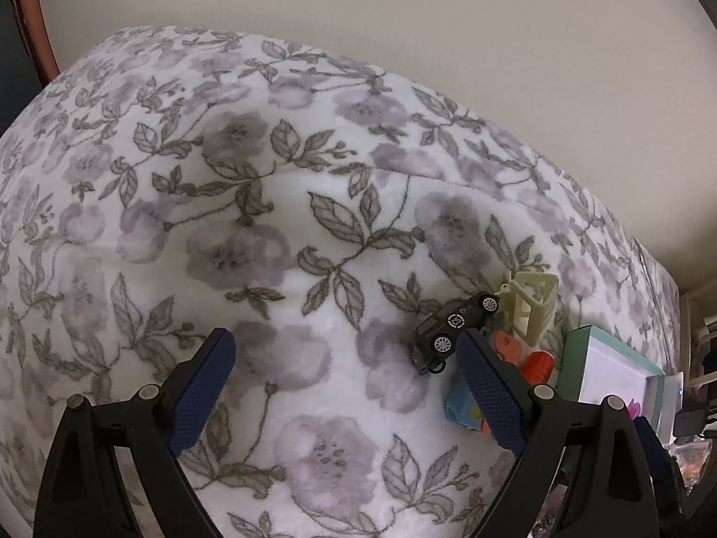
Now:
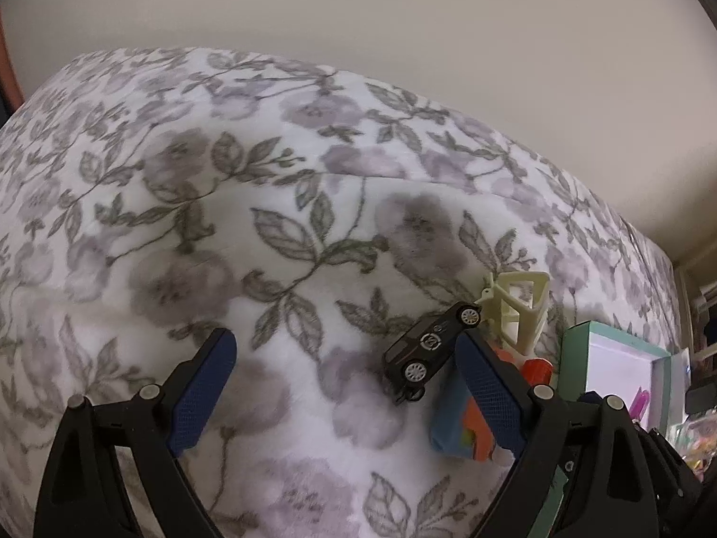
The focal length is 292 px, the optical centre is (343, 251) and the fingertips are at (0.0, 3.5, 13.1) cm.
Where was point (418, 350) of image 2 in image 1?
[445, 327]
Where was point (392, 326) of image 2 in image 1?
[423, 307]
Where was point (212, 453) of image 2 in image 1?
[254, 407]
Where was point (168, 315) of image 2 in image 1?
[225, 280]
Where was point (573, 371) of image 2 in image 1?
[572, 370]
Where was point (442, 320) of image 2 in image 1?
[466, 304]
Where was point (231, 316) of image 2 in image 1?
[285, 284]
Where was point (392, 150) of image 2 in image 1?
[433, 153]
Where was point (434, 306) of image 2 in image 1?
[459, 293]
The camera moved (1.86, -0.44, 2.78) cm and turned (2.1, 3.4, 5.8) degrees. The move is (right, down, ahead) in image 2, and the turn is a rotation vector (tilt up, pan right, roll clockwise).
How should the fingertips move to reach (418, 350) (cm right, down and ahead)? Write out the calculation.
Same point in image 1: (445, 327)
Lens distortion: small
With the camera's turn undone = (445, 327) rotated by (-2.1, -3.4, -5.8) degrees = (434, 327)
Shift in y = 327 − 350 = -23 px
Pixels from centre = 327 − 251 = 76 px
Depth = (focal length × move down − pixels from centre × move ahead) / shift = (292 × (-0.44) − 76 × 2.78) / (-23) = (-128.48 − 211.28) / (-23) = -339.76 / (-23) = 14.8 cm
Right of the camera ≈ 4.0 cm
Down from the camera ≈ 5.3 cm
From the fingertips = (right, down, depth) − fingertips = (4.0, 5.3, 14.8) − (0.0, 3.5, 13.1) = (4.0, 1.8, 1.7) cm
Is that point where the fingertips would close? no
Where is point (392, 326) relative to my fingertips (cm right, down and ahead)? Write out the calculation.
Same point in image 1: (423, 307)
Lens distortion: too large to triangulate
Depth by eye ≈ 17.1 cm
Right of the camera ≈ 3.0 cm
Down from the camera ≈ 4.5 cm
From the fingertips = (right, down, depth) − fingertips = (3.0, 4.5, 17.1) − (0.0, 3.5, 13.1) = (3.0, 1.0, 4.0) cm
Is that point where the fingertips would close? no
